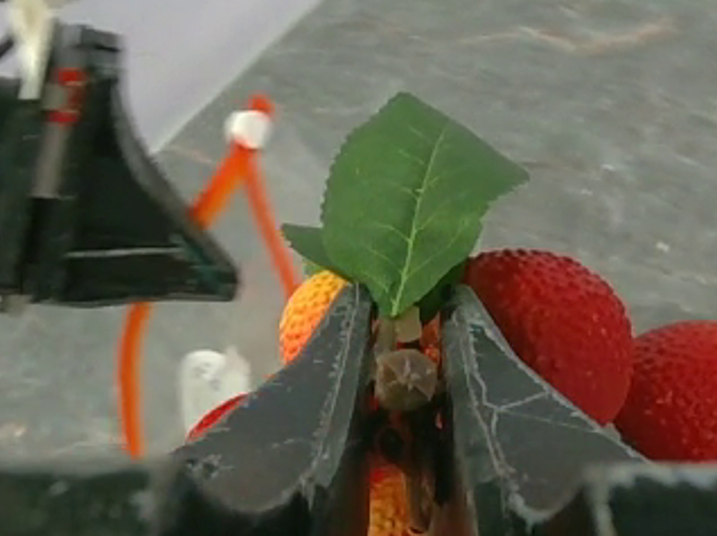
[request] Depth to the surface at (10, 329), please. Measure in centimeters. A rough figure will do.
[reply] The surface at (10, 329) sits about 81 cm away.
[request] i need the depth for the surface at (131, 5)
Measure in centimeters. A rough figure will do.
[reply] Depth: 85 cm.
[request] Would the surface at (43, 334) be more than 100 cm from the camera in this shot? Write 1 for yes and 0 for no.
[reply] 0
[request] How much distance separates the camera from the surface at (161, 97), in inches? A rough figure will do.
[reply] The camera is 36 in from the surface at (161, 97).
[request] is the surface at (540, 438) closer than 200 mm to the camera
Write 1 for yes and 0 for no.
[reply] 1
